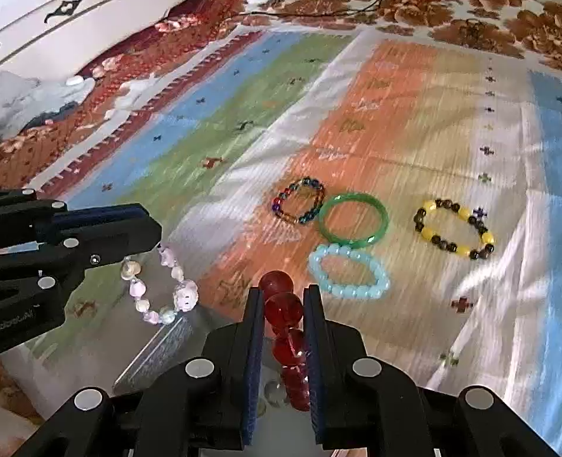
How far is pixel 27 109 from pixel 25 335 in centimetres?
79.1

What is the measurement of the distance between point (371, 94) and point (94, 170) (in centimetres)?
44.7

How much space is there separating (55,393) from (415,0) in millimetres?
1075

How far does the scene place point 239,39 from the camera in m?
0.78

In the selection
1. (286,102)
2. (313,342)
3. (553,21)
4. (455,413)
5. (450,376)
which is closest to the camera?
(455,413)

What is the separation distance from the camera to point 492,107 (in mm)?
465

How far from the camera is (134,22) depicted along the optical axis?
3.132 ft

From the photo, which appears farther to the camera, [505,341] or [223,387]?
[505,341]

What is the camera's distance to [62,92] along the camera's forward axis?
692 millimetres

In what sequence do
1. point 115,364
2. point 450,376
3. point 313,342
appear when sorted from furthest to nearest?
point 115,364 → point 450,376 → point 313,342

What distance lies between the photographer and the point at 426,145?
0.42 meters

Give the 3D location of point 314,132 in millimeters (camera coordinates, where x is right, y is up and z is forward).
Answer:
(45, 130, 479)

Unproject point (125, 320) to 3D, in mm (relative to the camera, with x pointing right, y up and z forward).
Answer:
(-147, -87, 312)

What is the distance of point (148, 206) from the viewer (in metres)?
0.42

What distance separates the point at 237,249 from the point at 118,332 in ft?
0.47

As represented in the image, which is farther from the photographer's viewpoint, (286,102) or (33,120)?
(33,120)

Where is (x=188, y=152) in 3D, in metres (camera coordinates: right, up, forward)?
(-0.129, 0.105, 0.487)

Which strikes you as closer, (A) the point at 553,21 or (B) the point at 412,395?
(B) the point at 412,395

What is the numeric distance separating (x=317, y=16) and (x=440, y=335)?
0.85m

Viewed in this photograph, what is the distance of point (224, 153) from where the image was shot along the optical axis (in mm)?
472

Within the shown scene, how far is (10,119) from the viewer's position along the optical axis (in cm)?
61.2

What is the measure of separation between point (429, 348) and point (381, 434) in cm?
22.9

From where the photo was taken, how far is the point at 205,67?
698 mm
